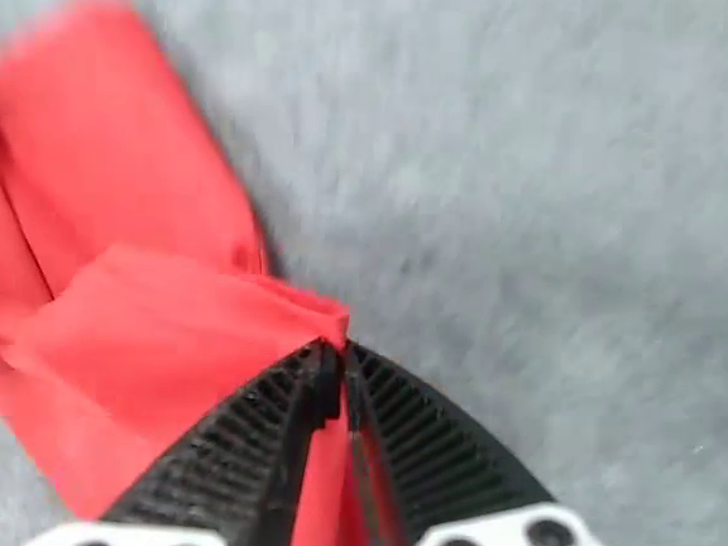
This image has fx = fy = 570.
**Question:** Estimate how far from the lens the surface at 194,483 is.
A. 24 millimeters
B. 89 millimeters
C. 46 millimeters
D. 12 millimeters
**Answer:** B.

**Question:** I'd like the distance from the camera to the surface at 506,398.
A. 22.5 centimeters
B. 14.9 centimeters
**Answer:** A.

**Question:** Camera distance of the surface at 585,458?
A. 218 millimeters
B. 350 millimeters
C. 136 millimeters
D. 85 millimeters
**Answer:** A.

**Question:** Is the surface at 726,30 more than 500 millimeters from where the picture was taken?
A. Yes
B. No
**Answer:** B.

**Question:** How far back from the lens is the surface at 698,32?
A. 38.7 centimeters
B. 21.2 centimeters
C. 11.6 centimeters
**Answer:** B.

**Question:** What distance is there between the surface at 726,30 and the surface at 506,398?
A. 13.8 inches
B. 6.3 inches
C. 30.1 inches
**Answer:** B.

